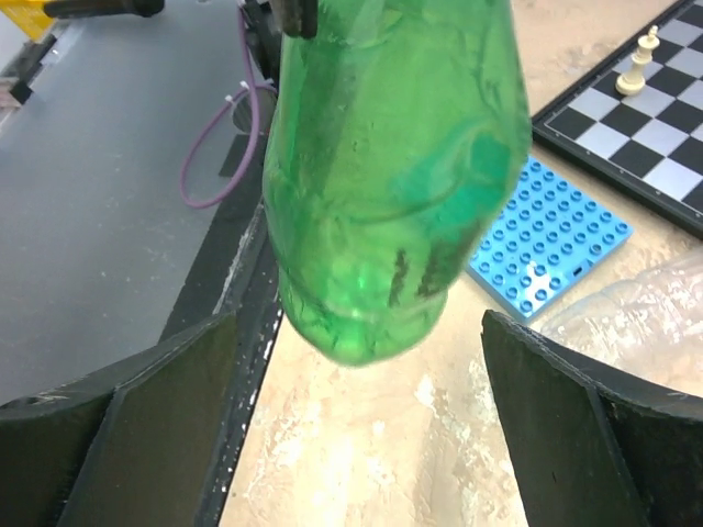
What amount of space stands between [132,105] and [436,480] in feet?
1.96

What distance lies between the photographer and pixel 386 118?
0.08 metres

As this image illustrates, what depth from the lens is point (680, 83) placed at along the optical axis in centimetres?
42.8

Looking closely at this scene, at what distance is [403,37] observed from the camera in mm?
80

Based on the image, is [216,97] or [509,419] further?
[216,97]

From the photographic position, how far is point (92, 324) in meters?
0.43

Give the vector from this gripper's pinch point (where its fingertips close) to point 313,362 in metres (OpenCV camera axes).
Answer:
(-0.039, 0.063, 0.227)

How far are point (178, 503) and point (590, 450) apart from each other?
0.307 feet

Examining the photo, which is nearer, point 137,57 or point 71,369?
point 71,369

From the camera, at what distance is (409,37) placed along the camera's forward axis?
0.08 meters

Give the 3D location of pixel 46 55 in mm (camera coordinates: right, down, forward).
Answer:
(-514, -352, 700)

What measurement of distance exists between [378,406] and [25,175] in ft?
1.81

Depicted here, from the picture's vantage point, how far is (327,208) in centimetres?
8.9

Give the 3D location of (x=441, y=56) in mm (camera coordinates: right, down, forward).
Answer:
(16, -41, 82)

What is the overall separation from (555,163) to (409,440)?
0.30 metres

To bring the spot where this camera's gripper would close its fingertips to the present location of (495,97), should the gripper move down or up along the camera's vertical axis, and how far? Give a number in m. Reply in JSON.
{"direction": "up", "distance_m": 0.053}

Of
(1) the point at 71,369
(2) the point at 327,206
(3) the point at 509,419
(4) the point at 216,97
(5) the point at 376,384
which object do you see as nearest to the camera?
(2) the point at 327,206

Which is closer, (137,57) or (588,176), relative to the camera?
(588,176)

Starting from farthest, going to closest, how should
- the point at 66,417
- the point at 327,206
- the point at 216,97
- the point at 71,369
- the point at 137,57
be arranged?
the point at 137,57 → the point at 216,97 → the point at 71,369 → the point at 327,206 → the point at 66,417

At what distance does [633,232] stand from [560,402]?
13.32 inches

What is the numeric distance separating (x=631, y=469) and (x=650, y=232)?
0.39 meters

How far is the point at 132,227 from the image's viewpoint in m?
0.48

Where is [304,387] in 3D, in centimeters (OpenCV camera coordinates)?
(-4.7, 10.0, 36.8)

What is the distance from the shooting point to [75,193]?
52.5 cm

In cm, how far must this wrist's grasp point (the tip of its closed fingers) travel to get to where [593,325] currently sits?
22.5

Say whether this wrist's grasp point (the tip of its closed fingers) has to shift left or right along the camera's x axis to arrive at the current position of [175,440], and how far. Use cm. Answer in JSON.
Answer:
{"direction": "left", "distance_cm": 4.3}

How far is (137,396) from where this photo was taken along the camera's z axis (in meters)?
0.09
